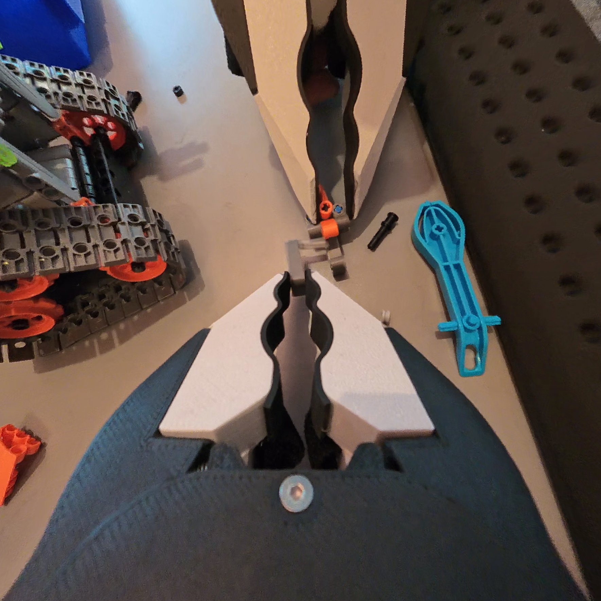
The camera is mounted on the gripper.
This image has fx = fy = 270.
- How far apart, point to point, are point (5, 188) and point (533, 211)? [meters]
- approximately 0.247 m
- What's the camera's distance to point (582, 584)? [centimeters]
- approximately 11.3 cm
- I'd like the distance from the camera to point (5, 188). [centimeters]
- approximately 12.1 cm
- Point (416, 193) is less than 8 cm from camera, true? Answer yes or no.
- no
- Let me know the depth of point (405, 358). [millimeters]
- approximately 82 mm
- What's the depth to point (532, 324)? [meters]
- approximately 0.127 m
